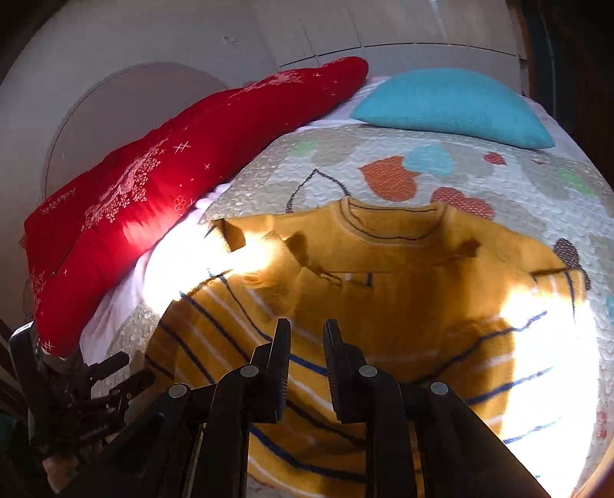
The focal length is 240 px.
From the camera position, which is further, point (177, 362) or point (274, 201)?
point (274, 201)

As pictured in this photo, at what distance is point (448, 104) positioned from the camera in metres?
0.288

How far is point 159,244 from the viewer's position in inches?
16.93

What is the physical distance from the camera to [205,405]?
0.066 metres

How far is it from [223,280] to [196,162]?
1.097 ft

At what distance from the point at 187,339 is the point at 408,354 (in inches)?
7.34

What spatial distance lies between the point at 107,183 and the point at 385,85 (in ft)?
2.688

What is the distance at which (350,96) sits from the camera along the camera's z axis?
2.379ft

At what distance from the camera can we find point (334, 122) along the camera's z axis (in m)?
0.545

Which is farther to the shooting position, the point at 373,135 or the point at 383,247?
the point at 373,135

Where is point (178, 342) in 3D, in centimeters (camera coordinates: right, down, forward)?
(-11.8, 7.4, 19.3)

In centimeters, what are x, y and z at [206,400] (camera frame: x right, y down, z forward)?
(-3.4, 4.8, 6.7)

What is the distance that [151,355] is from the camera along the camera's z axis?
7.37 inches

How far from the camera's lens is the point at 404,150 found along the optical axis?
13.28 inches

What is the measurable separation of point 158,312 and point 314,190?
0.992 feet

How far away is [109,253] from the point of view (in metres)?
0.353

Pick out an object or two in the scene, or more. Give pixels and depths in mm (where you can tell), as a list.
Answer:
- patchwork quilt (517, 184)
- yellow knitted sweater (383, 306): 172 mm
- turquoise cushion (453, 105): 283 mm
- long red pillow (161, 199): 400 mm

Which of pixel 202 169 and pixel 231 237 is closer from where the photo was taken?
pixel 231 237
